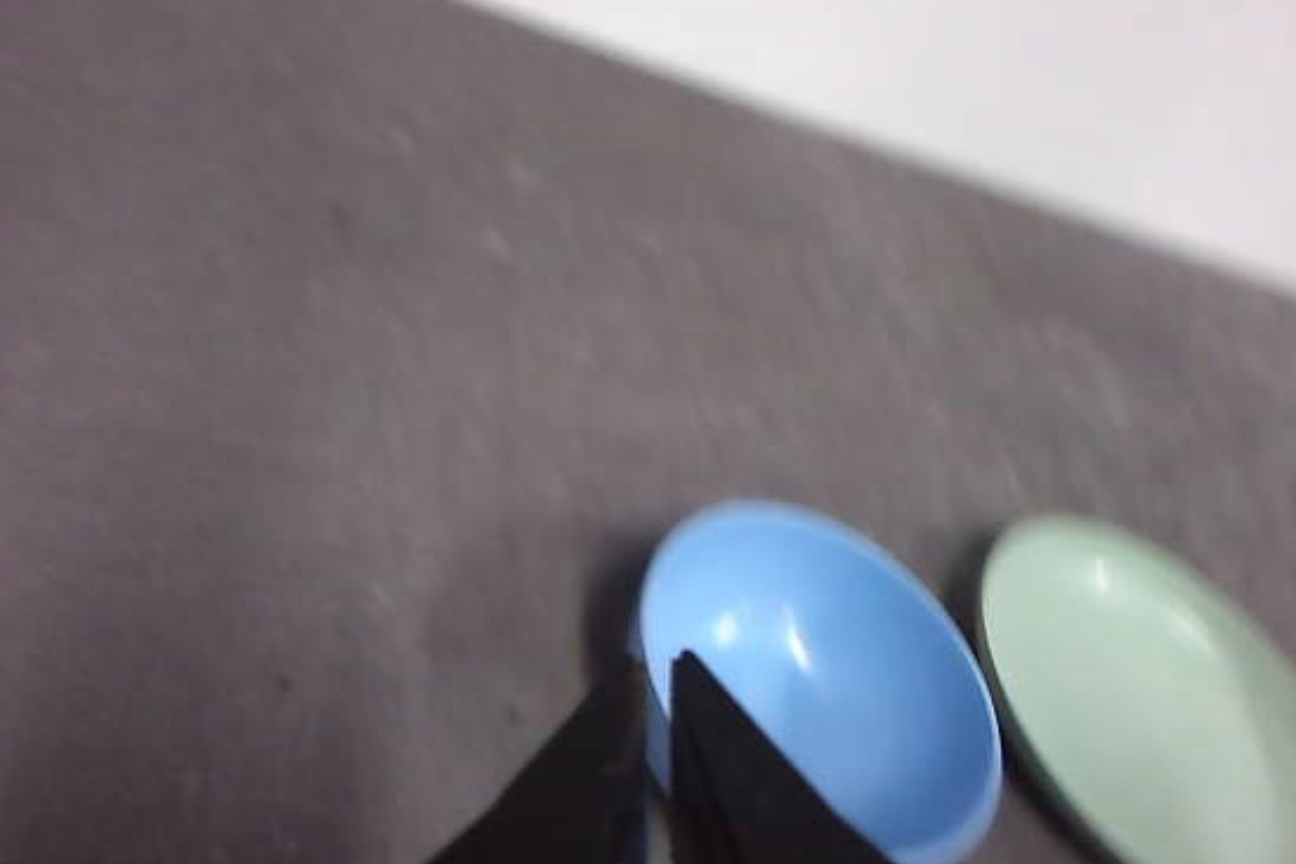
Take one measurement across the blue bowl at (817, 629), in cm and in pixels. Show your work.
Actual size ≈ 13.7 cm
Edges: (655, 559), (999, 775)
Size in pixels = √((999 − 655)² + (775 − 559)²) = 406 px
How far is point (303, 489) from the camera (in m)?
0.382
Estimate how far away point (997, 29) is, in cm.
77.4
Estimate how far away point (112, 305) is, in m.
0.401
